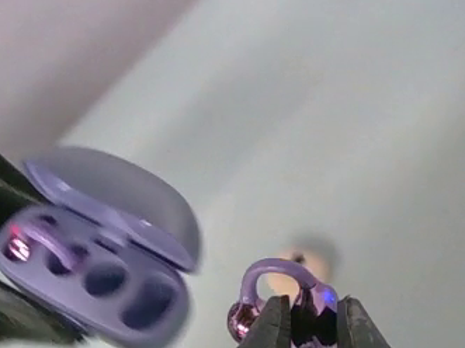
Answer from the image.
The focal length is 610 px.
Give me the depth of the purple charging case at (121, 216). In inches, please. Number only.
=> 6.7
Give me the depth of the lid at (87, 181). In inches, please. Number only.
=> 6.6
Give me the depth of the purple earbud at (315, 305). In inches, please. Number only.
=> 5.5
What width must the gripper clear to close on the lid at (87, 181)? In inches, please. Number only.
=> 0.8
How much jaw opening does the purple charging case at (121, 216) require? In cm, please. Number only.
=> 5.4
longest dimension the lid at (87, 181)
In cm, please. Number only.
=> 5.1
